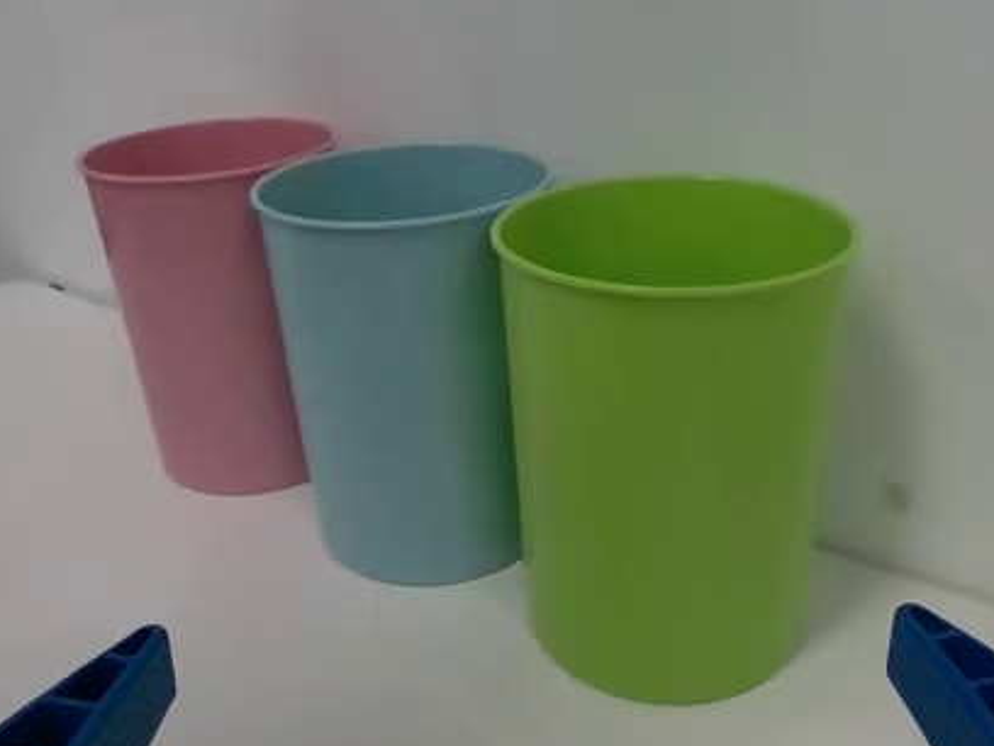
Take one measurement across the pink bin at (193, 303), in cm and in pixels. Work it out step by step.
True size ≈ 26.5 cm
Edge pixels: (208, 123), (208, 493)
Size in the image = 493 − 123 = 370 px
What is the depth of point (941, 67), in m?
0.443
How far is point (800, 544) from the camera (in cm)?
46.2
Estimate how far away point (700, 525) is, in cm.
42.4
